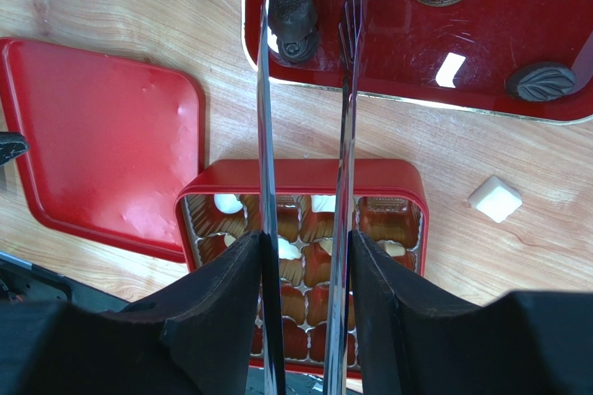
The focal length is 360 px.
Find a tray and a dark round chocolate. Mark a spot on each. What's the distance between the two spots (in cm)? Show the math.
Tray: at (591, 34), depth ≈ 21.4 cm
Dark round chocolate: at (542, 83), depth ≈ 21.7 cm
Offset in the image plane ≈ 4.0 cm
Depth offset = 21.7 - 21.4 = 0.3 cm
Straight-line distance = √(offset in the image plane² + depth offset²) = √(4.0² + 0.3²) = 4.0 cm
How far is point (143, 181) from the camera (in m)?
0.33
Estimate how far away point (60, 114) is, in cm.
31.4
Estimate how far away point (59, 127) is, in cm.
32.1
